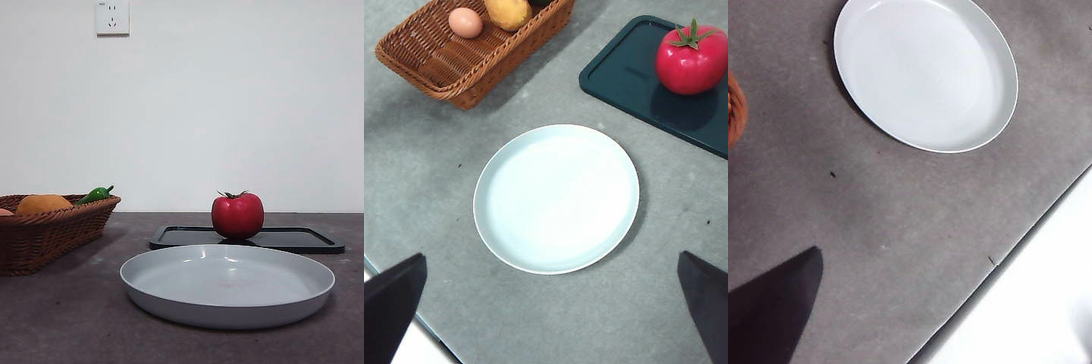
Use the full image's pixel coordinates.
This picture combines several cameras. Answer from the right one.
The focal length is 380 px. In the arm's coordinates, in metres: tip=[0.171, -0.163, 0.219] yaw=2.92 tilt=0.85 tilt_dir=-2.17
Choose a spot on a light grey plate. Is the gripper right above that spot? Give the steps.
Light grey plate: at (925, 63)
Going straight down, the gripper lands at: (866, 300)
Gap right in the image ≈ 0.033 m
Gap up in the image ≈ 0.222 m
Image right, in the arm's axes = (cos(yaw), sin(yaw)) = (cos(2.92), sin(2.92)) = (-0.976, 0.220)
Image up, in the arm's axes = (-sin(yaw), cos(yaw)) = (-0.220, -0.976)
Move = gap right * image right + gap up * image up = 0.033 * (-0.976, 0.220) + 0.222 * (-0.220, -0.976) = (-0.081, -0.209) m
New position = tip + move = (0.171, -0.163) + (-0.081, -0.209) = (0.090, -0.372) m
Length of the move = sqrt((-0.081)^2 + (-0.209)^2) = 0.224 m
Lined up (within 0.02 m)? 0.224 >= 0.02, so no
